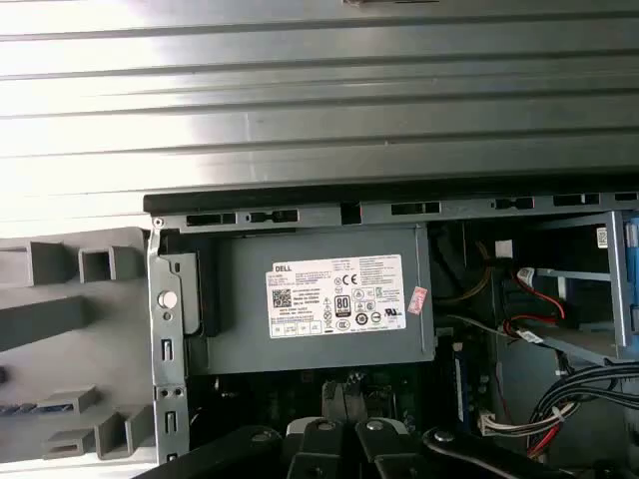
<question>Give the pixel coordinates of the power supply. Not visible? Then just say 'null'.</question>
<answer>320,298</answer>
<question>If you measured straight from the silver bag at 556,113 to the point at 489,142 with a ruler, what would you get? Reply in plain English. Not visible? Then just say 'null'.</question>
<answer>null</answer>
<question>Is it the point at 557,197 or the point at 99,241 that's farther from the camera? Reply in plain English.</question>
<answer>Of the point at 557,197 and the point at 99,241, the one with the larger depth is the point at 99,241.</answer>
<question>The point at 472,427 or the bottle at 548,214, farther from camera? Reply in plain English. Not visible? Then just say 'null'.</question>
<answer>null</answer>
